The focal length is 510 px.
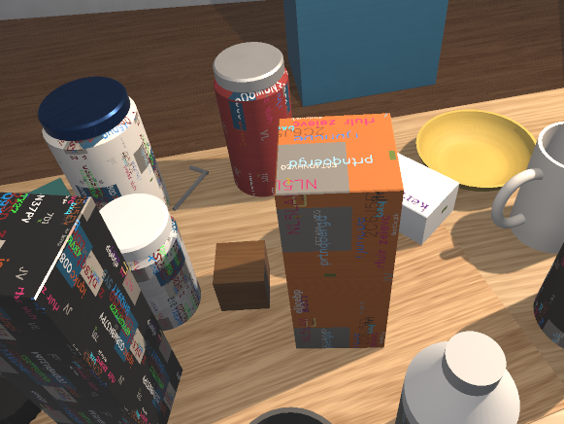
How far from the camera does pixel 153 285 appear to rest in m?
0.399

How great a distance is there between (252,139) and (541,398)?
0.324 metres

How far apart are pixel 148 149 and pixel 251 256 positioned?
15.0 cm

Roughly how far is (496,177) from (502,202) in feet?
0.371

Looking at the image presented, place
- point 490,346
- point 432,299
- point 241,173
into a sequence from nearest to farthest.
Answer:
point 490,346 < point 432,299 < point 241,173

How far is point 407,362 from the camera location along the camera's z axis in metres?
0.416

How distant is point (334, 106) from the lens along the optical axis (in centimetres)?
205.8

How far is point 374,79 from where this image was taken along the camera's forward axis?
2.025m

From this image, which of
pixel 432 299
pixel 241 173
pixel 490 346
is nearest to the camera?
pixel 490 346

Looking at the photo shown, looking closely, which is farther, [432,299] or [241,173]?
[241,173]

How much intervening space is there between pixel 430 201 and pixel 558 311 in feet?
0.460

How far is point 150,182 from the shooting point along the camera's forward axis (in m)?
0.504

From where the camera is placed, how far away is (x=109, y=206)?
15.68 inches

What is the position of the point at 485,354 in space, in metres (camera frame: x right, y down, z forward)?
(0.106, 0.074, 0.265)

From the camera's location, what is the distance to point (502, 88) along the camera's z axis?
2.037 metres

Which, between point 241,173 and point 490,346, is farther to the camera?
point 241,173

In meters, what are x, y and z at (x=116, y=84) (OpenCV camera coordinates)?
(-0.151, -0.116, 0.462)

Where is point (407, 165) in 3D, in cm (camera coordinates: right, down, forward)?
(12.5, -4.6, 50.8)

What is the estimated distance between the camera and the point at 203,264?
0.502 metres

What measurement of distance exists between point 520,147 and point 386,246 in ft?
1.010

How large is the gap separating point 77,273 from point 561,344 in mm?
365

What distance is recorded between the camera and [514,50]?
2.212 meters
